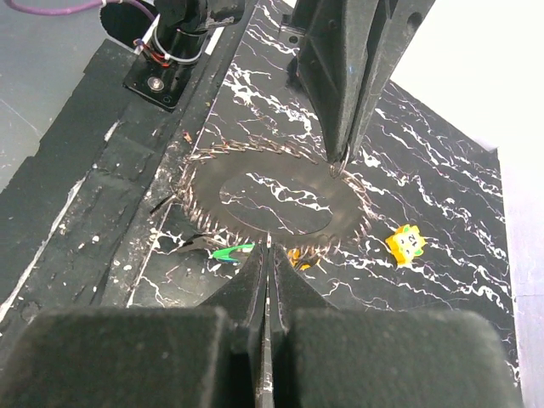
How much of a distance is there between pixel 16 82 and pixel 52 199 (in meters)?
0.138

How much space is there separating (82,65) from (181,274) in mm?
280

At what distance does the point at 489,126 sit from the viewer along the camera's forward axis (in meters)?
0.826

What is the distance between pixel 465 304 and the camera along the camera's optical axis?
0.606 m

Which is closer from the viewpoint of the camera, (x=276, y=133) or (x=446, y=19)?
(x=276, y=133)

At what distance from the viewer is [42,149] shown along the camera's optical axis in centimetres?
35.0

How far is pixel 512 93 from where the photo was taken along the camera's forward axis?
0.736 meters

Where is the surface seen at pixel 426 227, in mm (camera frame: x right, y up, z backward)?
(287, -37, -619)

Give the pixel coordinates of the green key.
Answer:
(225,252)

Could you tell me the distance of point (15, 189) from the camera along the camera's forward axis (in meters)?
0.328

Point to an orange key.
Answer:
[302,257]

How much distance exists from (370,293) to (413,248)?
117 mm

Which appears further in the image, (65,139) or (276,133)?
(276,133)

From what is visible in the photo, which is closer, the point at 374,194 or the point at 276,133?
the point at 276,133

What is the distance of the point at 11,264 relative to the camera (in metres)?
0.308

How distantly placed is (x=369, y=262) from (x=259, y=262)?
0.441 metres

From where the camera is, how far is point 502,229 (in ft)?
2.457

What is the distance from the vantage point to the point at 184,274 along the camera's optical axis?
38.2cm

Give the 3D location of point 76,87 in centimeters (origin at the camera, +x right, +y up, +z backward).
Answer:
(-23.0, 14.2, -38.9)
